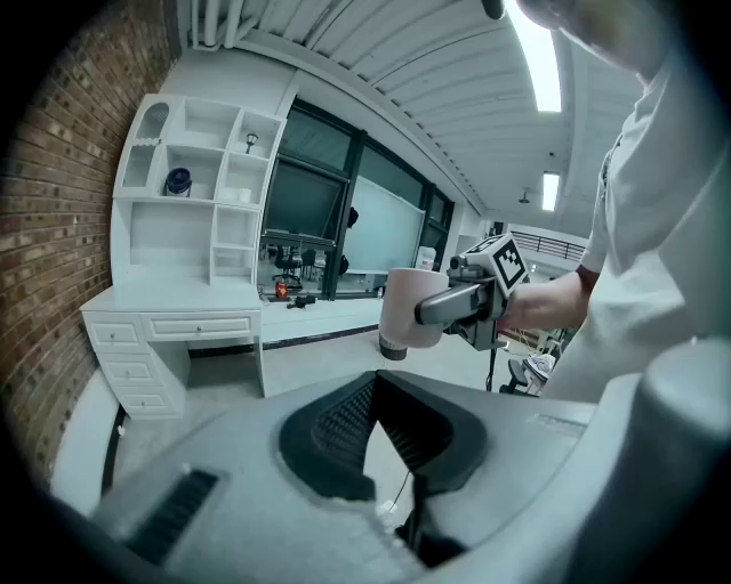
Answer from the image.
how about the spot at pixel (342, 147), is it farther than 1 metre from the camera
Yep.
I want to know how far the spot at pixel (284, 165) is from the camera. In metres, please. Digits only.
1.43
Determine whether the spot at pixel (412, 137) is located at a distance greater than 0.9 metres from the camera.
Yep.
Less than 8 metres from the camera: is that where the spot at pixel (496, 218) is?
Yep.
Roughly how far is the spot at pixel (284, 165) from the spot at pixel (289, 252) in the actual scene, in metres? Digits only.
0.94
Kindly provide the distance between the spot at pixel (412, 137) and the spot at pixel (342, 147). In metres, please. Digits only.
0.95
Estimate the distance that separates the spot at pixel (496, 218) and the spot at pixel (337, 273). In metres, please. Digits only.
4.29
